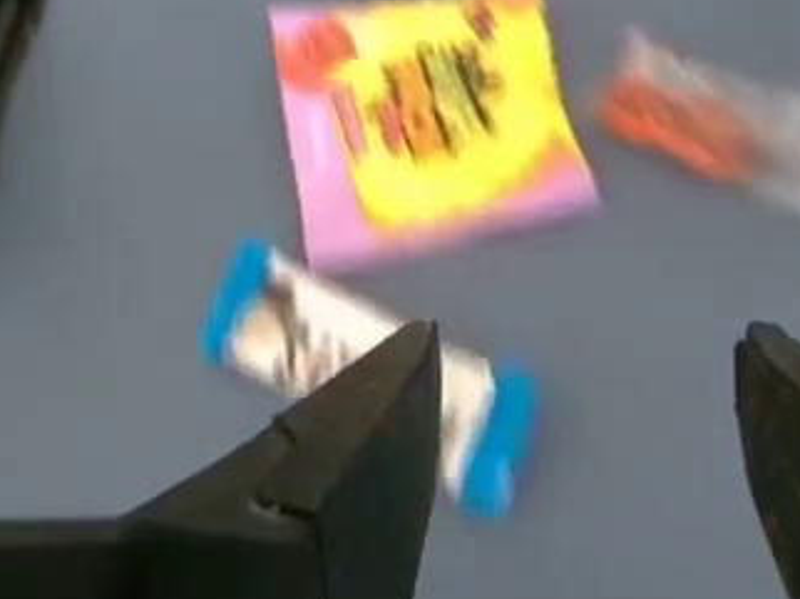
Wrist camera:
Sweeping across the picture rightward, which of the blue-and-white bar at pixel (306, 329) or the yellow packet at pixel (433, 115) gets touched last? The yellow packet.
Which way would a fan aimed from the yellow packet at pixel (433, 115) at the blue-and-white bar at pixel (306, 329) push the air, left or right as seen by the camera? Left.
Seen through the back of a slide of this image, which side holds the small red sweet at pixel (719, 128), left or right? Left.
